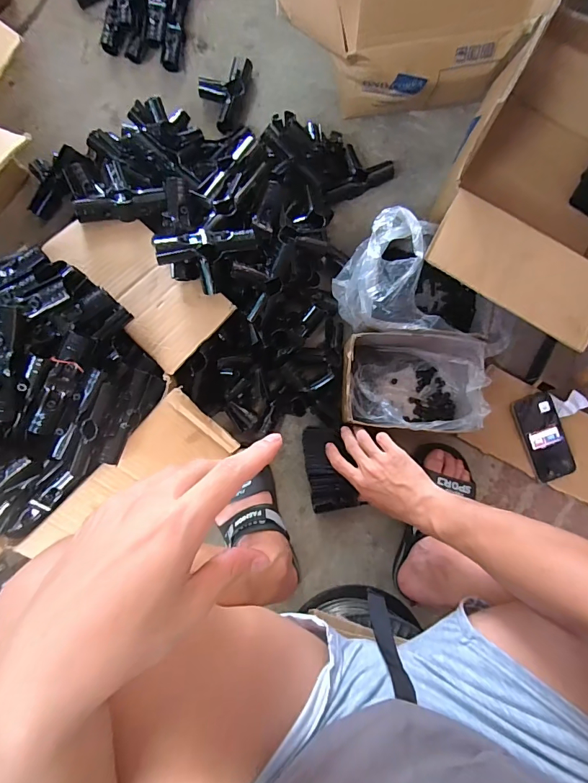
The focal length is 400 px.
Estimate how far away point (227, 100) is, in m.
0.72
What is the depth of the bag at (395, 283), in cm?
63.6
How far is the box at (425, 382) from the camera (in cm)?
64.2
